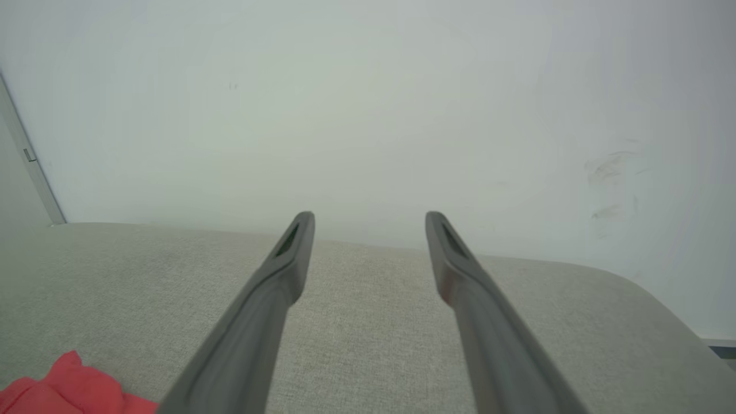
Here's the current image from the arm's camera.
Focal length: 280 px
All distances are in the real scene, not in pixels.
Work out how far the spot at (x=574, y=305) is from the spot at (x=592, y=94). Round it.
37 cm.

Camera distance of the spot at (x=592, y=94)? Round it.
48 cm.

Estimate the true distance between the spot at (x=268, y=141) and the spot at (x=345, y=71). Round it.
22 cm.

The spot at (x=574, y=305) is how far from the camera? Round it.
34 cm.

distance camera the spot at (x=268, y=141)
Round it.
61 cm.

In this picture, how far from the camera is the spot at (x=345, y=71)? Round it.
53 cm.

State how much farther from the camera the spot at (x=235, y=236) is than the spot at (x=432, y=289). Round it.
15 cm.

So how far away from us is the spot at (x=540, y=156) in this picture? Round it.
53 cm.

